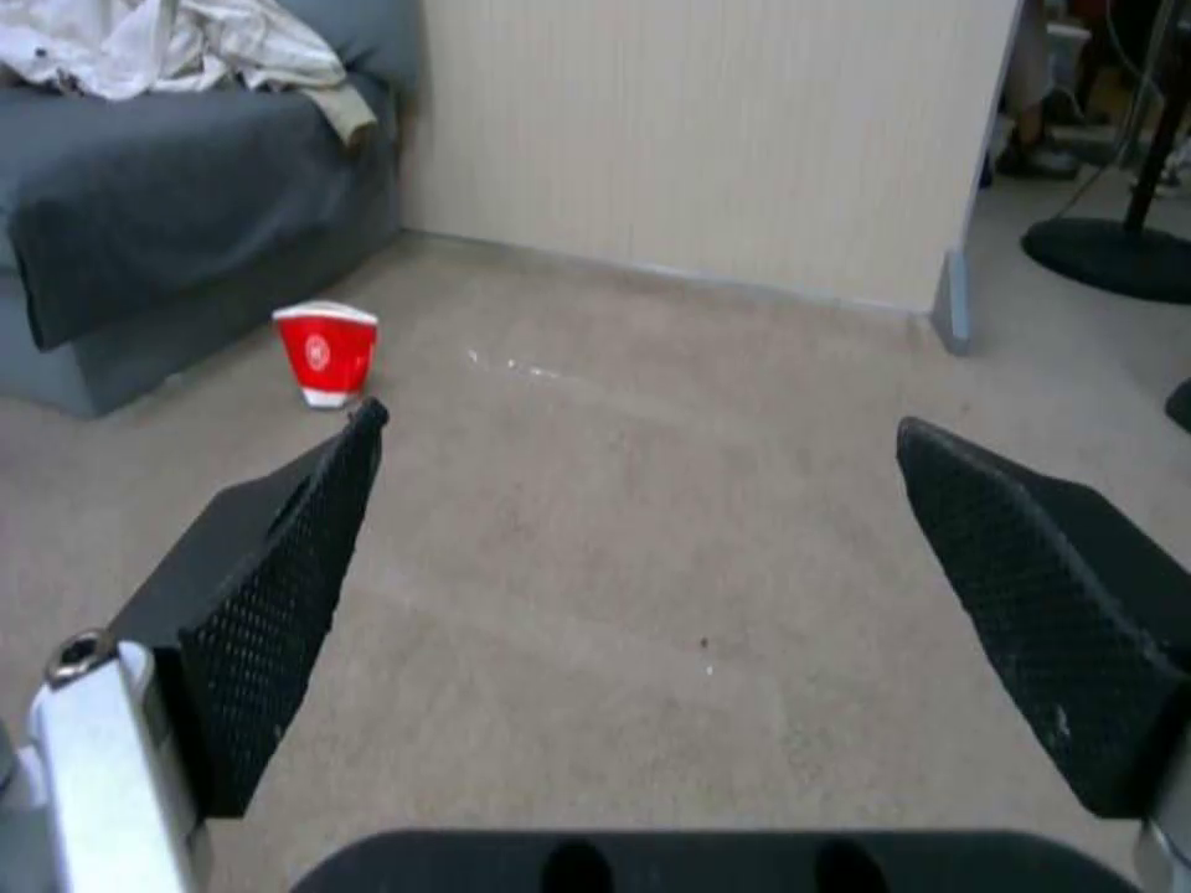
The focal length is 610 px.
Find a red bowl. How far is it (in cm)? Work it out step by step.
Position in the image: (329, 336)
Opposite edges: (290, 365), (376, 333)
Size in the image = sqrt((376 - 290)^2 + (365 - 333)^2) = 92 px
True size: about 13.0 cm
Distance = focal length * true size / size in the image = 610 * 13.0 / 92 = 86.2 cm
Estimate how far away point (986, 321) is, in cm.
118.6
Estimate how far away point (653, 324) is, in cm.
112.1
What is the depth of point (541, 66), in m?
1.217
